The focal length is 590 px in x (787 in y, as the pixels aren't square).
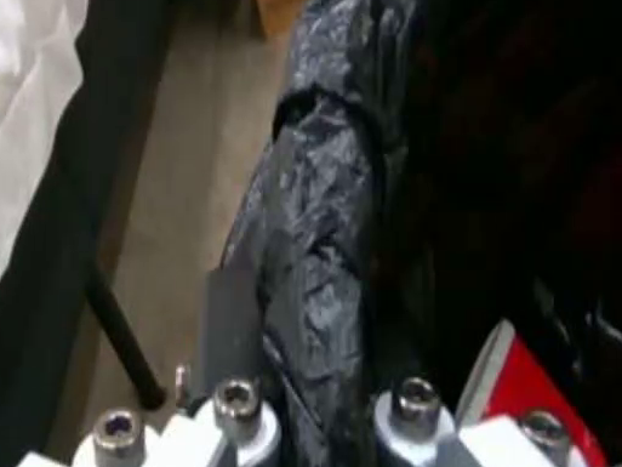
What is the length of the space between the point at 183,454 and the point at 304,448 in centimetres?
2.2

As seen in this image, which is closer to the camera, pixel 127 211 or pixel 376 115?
pixel 376 115

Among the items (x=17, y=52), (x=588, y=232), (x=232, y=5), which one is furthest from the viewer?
(x=232, y=5)

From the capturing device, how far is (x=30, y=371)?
1.328 feet

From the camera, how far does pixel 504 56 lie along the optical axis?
170 mm

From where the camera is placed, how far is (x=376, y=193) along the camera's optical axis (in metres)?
0.115

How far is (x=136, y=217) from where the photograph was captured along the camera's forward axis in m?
0.907

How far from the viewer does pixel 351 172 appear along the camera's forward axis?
0.112m

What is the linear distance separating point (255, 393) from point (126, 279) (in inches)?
30.45

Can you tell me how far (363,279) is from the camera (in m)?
0.106

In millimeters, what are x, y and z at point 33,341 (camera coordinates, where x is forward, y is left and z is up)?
(413, 204, -59)

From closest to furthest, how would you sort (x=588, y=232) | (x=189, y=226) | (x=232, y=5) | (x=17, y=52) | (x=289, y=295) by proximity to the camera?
(x=289, y=295) → (x=588, y=232) → (x=17, y=52) → (x=189, y=226) → (x=232, y=5)

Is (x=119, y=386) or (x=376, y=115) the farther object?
(x=119, y=386)

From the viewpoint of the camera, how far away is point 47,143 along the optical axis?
0.387 metres

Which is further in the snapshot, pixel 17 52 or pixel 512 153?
pixel 17 52

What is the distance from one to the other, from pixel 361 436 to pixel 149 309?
715 millimetres

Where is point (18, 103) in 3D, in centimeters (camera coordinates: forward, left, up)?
(35.4, 18.3, 6.1)

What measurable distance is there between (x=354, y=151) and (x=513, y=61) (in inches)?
3.10

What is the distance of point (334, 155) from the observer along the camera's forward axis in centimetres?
11.3

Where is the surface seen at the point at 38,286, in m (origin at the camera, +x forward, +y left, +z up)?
(0.428, 0.207, -0.030)

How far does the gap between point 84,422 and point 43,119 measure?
39.3 cm

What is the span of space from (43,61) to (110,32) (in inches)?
11.11

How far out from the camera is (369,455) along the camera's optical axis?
0.096 metres
